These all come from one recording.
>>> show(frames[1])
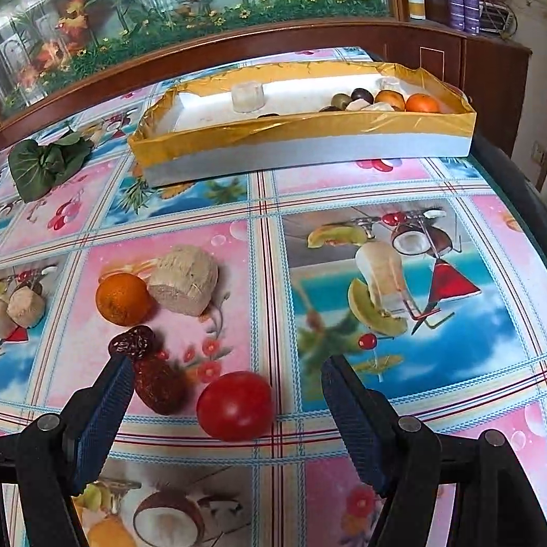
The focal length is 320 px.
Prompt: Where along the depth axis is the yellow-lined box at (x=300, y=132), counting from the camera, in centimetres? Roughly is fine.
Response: about 21 centimetres

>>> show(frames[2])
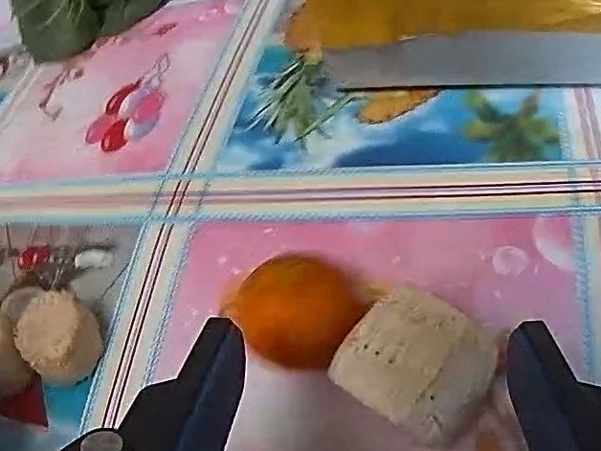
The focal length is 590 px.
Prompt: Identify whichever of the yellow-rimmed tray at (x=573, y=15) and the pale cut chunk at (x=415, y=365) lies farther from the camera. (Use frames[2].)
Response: the yellow-rimmed tray

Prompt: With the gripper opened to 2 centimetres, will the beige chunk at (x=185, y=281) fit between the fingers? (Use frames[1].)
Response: no

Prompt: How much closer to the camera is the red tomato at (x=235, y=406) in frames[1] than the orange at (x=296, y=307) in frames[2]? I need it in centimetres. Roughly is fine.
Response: 3 centimetres

